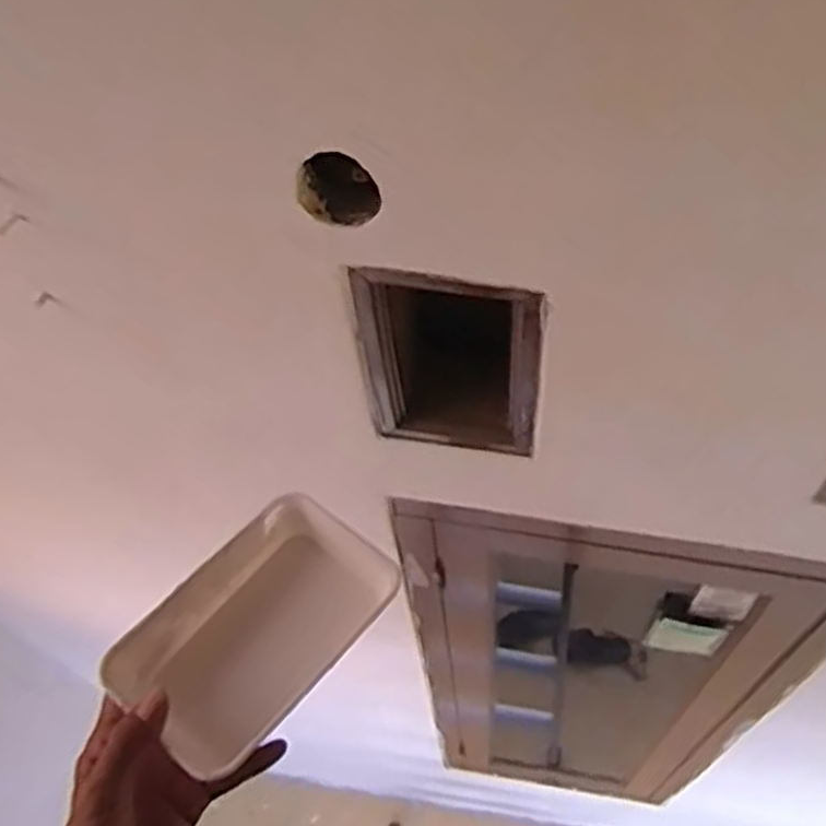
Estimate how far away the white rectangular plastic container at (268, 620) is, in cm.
55.3
